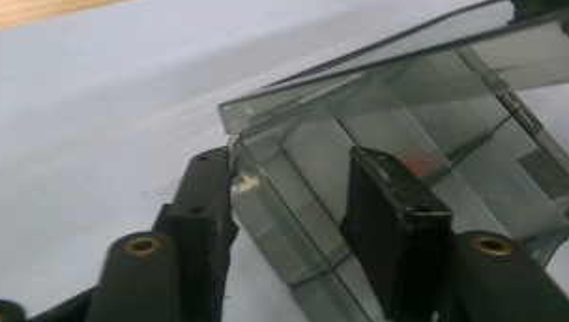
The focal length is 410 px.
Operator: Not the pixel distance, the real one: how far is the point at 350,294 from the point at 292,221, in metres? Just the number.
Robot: 0.035
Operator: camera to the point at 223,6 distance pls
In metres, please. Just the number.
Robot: 0.261
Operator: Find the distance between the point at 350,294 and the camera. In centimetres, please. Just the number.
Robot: 15.4
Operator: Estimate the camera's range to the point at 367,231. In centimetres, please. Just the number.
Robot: 9.7
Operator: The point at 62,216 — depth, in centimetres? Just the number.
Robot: 16.0
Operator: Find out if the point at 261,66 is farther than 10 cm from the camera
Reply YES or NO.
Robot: YES
